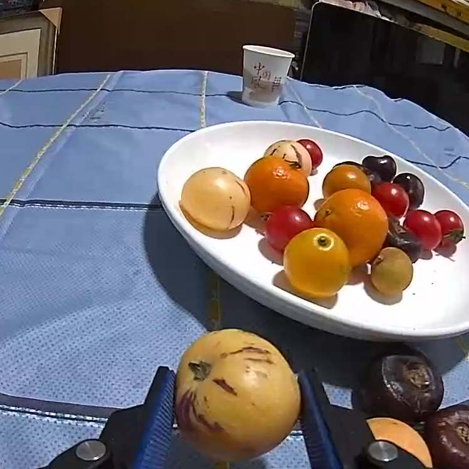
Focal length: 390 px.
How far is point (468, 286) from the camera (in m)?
0.237
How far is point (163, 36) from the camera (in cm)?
110.8
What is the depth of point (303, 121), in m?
0.490
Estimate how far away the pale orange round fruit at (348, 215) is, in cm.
23.2
